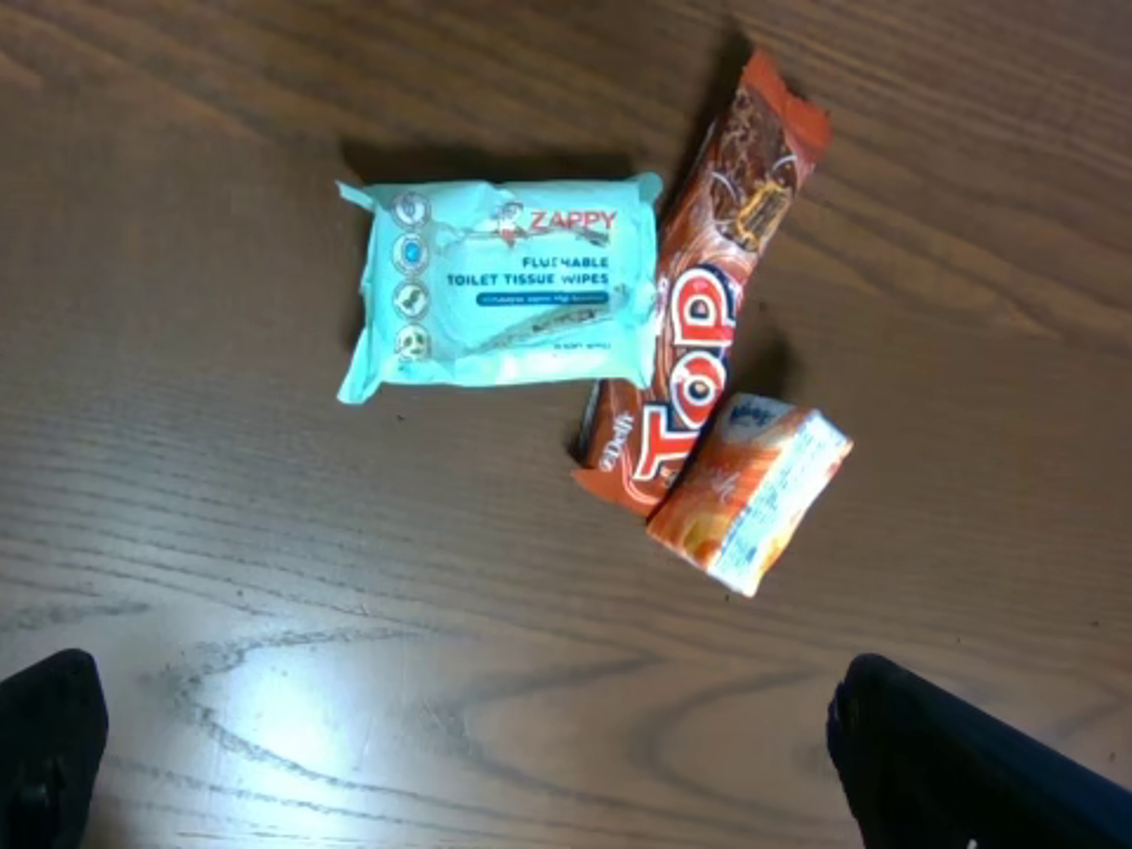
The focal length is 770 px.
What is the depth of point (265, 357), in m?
0.291
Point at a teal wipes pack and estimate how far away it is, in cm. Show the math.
Position in the image: (512, 267)
Opposite edges: (361, 293), (651, 284)
Size in the image = √((651 − 361)² + (293 − 284)²) = 290 px
Real size ≈ 10.8 cm
Distance = focal length × real size ÷ size in the image = 770 × 10.8 ÷ 290 = 28.7 cm
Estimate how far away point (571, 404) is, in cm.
31.9
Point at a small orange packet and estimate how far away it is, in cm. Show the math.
Position in the image: (774, 449)
Opposite edges: (696, 565), (800, 408)
Size in the image = √((800 − 696)² + (565 − 408)²) = 188 px
Real size ≈ 7.1 cm
Distance = focal length × real size ÷ size in the image = 770 × 7.1 ÷ 188 = 29.1 cm
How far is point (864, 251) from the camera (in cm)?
33.6
